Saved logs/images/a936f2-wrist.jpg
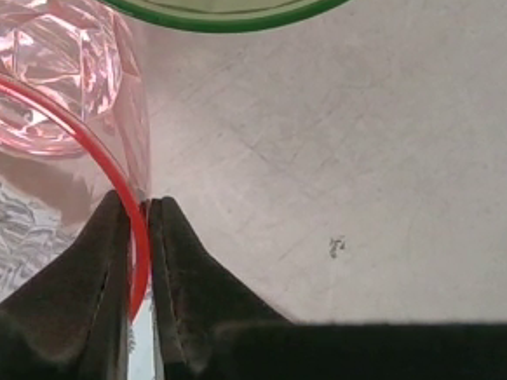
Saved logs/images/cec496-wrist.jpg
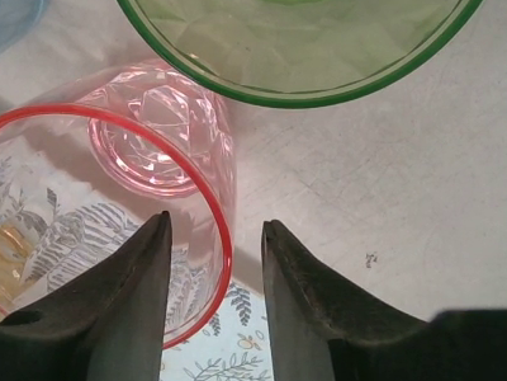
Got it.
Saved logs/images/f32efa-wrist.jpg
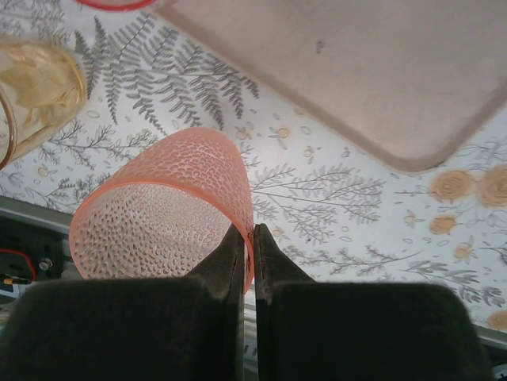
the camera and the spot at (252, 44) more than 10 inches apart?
nope

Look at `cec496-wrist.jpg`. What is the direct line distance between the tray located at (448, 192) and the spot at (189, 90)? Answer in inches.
Going straight from the tray located at (448, 192) to the spot at (189, 90) covers 4.7 inches.

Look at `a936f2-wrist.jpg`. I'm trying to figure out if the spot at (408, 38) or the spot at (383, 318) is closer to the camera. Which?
Between the spot at (383, 318) and the spot at (408, 38), the nearer to the camera turns out to be the spot at (408, 38).

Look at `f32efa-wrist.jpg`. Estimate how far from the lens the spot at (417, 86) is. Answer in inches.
The z-distance from the camera to the spot at (417, 86) is 8.7 inches.

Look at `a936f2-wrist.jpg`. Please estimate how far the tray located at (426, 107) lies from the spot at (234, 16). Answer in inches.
The actual distance between the tray located at (426, 107) and the spot at (234, 16) is close to 4.8 inches.

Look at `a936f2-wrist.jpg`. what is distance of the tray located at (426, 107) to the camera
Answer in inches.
In camera coordinates, the tray located at (426, 107) has a depth of 8.8 inches.

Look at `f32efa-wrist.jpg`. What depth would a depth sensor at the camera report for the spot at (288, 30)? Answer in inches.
The spot at (288, 30) appears at a camera distance of 8.4 inches.

